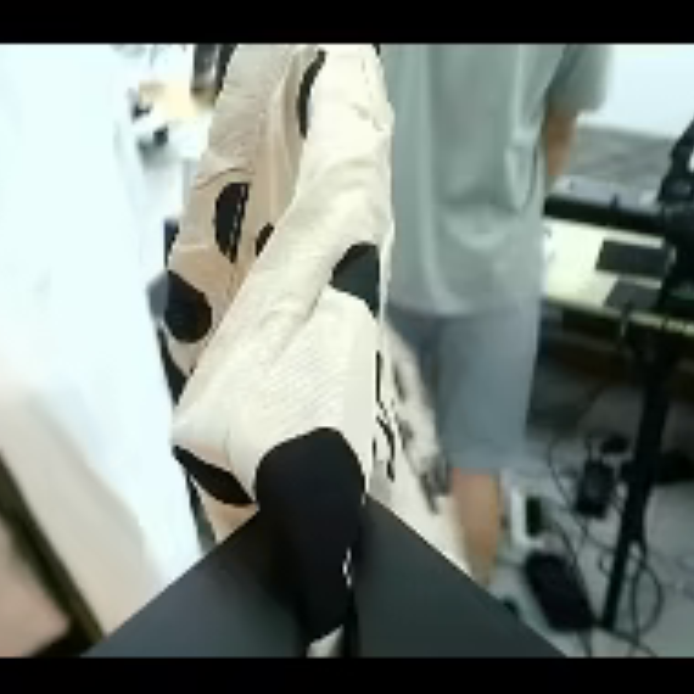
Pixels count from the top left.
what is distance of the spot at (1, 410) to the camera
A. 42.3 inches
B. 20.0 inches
B
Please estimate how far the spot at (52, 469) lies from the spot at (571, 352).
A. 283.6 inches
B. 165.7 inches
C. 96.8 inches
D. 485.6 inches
C
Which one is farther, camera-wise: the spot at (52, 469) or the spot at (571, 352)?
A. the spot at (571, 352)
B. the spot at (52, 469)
A
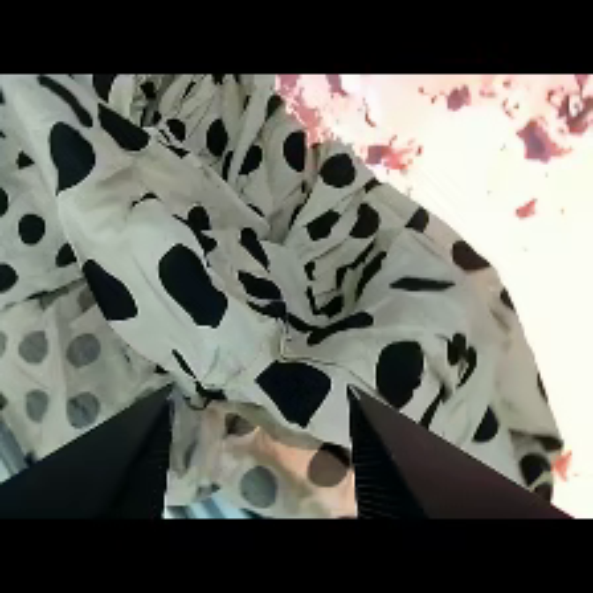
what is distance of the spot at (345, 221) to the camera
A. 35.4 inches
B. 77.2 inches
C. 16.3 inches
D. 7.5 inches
C
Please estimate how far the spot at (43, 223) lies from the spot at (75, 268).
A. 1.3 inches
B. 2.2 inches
B
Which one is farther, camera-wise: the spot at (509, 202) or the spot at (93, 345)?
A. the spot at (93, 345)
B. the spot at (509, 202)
A
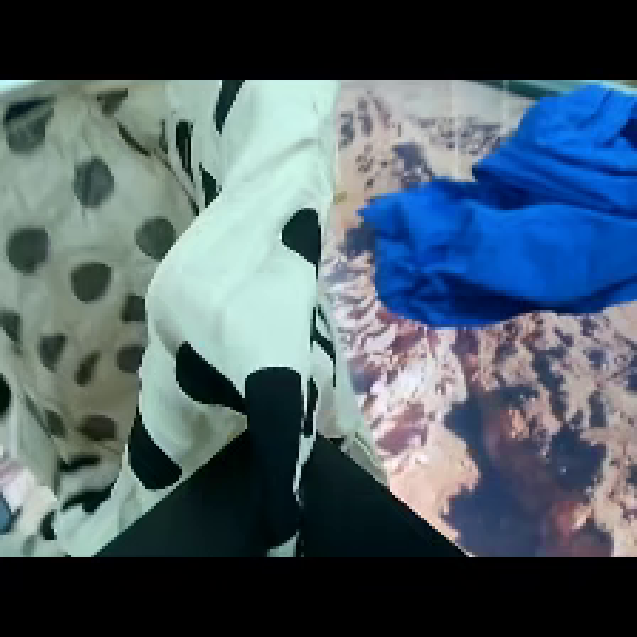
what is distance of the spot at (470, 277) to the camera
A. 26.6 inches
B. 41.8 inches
A
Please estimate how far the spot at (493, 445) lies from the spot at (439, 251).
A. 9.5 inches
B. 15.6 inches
A
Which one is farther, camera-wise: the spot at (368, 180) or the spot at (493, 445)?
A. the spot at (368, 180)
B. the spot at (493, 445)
A
